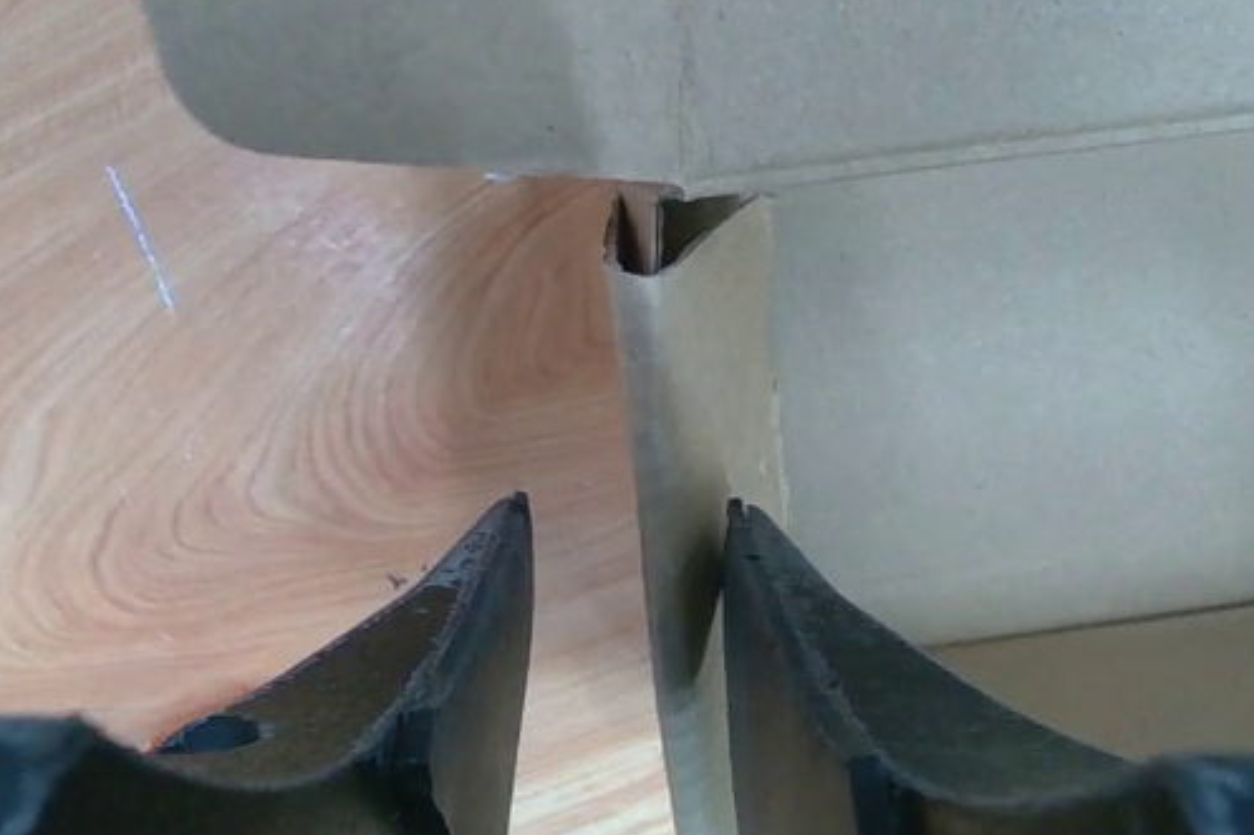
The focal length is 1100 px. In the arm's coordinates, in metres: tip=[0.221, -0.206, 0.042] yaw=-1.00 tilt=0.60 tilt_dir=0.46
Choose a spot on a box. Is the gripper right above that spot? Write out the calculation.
Box: pixel (1141, 99)
Going straight down, the gripper lands at: (627, 526)
Error right in the picture ≈ 0.051 m
Error up in the picture ≈ 0.057 m
Picture right, in the arm's axes = (cos(yaw), sin(yaw)) = (cos(-1.00), sin(-1.00)) = (0.540, -0.841)
Picture up, in the arm's axes = (-sin(yaw), cos(yaw)) = (0.841, 0.540)
Move = error right × picture right + error up × picture up = 0.051 × (0.540, -0.841) + 0.057 × (0.841, 0.540) = (0.075, -0.012) m
Goal = tip + move = (0.221, -0.206) + (0.075, -0.012) = (0.296, -0.218) m
Length of the move = √(0.075² + (-0.012)²) = 0.076 m
Lined up (within 0.02 m)? 0.076 ≥ 0.02, so no
